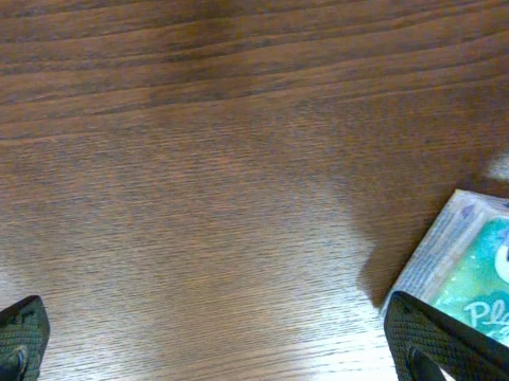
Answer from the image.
Question: tool tip to the tissue pack, distance please
Answer: approx. 0.108 m

